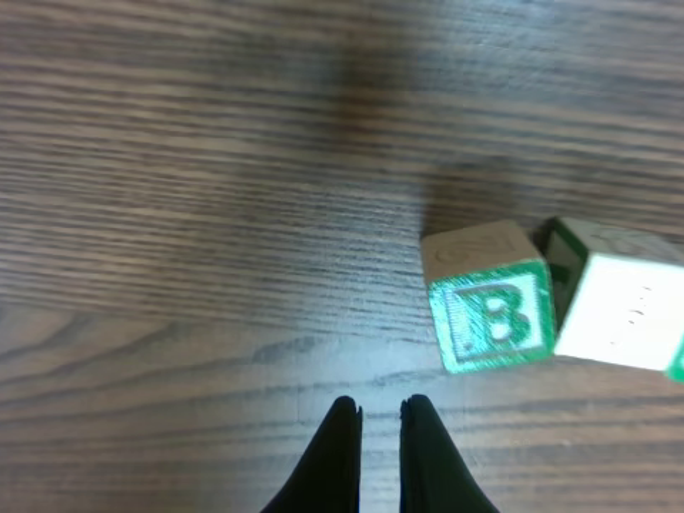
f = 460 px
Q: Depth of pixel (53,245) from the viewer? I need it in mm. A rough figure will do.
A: 156
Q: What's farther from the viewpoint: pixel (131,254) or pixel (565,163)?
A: pixel (131,254)
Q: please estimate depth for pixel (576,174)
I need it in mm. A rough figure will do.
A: 129
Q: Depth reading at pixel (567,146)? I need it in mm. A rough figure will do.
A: 126
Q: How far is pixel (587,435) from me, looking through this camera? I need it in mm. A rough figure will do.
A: 164
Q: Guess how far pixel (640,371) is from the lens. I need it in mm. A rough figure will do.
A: 152
